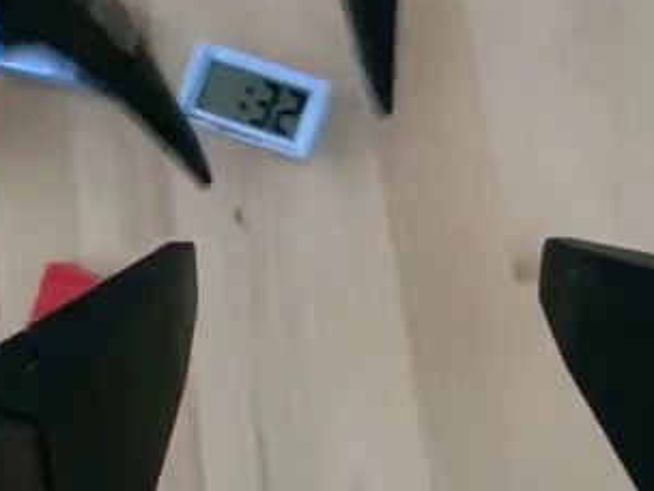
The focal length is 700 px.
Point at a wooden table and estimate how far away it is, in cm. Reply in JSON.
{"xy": [596, 26], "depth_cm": 29.1}
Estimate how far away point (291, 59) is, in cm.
31.2
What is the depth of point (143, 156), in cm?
31.9
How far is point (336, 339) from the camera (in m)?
0.29
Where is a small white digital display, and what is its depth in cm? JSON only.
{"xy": [257, 104], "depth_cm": 30.1}
